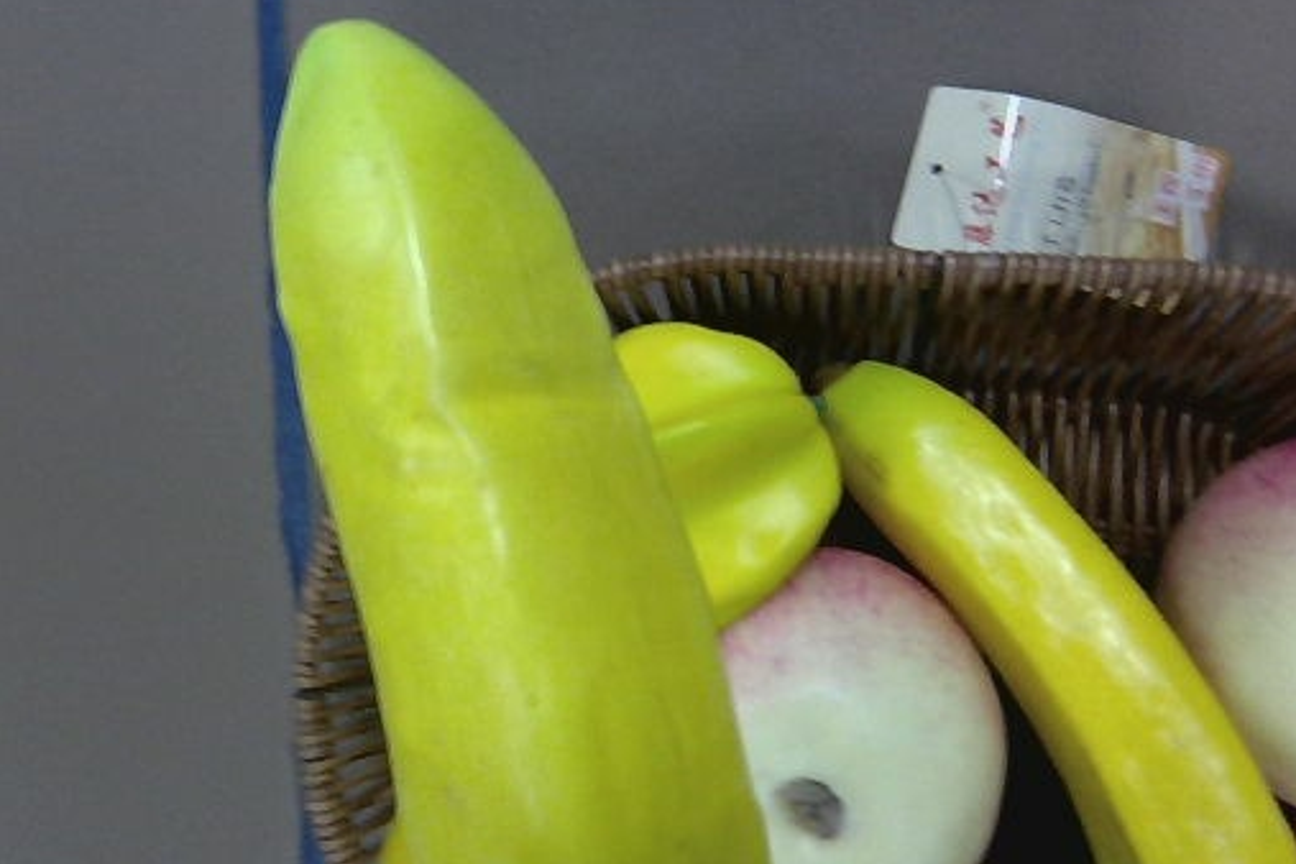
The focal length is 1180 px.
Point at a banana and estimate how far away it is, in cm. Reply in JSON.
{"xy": [571, 783], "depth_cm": 11.8}
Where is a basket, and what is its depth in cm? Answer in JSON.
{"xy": [1133, 374], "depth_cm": 28.2}
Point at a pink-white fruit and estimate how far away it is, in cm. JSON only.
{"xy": [872, 717], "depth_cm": 24.2}
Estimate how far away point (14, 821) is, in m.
0.37
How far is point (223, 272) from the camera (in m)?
0.34
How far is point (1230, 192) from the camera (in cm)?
29.1
